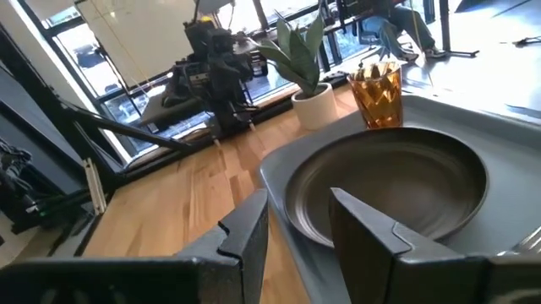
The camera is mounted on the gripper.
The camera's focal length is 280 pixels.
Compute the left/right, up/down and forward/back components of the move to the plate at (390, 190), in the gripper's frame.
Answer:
right: 5.8 inches, down: 4.9 inches, forward: 9.4 inches
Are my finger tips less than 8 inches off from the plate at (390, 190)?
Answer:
no
